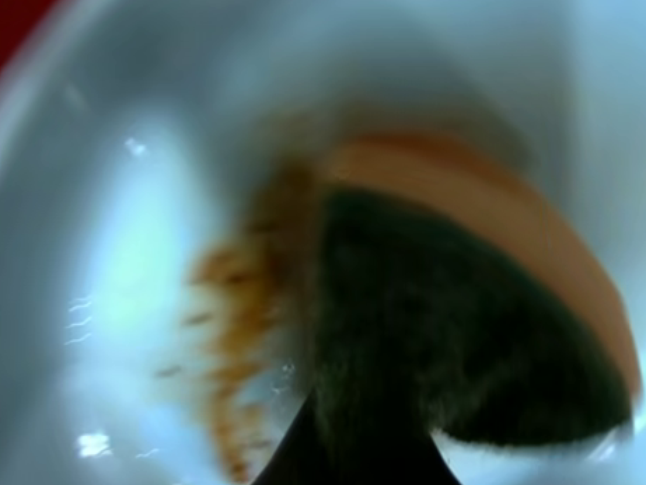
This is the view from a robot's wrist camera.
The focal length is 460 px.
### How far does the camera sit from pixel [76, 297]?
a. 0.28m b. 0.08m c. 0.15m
b

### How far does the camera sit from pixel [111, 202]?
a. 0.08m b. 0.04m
a

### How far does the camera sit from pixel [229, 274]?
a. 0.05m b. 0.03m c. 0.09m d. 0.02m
c

